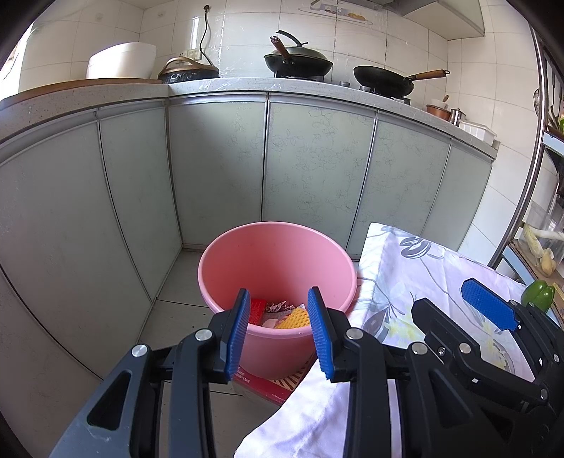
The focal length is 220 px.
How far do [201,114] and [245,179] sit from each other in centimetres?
30.2

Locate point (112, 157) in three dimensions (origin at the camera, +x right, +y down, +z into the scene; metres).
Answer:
(-0.434, -0.192, 0.415)

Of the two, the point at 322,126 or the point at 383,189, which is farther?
the point at 383,189

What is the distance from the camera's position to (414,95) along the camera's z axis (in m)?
1.04

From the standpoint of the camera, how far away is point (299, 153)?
0.76 metres

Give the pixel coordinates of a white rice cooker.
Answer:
(123, 61)

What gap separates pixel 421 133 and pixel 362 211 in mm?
430

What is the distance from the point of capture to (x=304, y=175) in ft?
2.65

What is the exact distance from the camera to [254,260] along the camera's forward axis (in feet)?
1.33

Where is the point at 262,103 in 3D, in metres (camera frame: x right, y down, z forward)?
(-0.066, -0.430, 0.660)

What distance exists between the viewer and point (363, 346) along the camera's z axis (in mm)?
68

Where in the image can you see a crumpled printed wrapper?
(277, 306)

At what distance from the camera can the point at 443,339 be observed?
8.0 cm

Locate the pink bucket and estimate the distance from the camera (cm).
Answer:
[279, 254], 41.2 cm

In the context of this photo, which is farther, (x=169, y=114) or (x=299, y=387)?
(x=169, y=114)

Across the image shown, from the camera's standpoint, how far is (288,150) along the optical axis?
2.471 feet

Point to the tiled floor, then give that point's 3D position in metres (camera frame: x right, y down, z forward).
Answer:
(176, 311), at (-0.403, 0.309, 0.720)

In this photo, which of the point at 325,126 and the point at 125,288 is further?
the point at 325,126

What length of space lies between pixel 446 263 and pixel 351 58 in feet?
4.10

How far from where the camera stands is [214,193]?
0.84m

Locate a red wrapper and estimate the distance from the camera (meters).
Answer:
(257, 309), 0.424 meters

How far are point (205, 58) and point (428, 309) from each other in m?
1.46
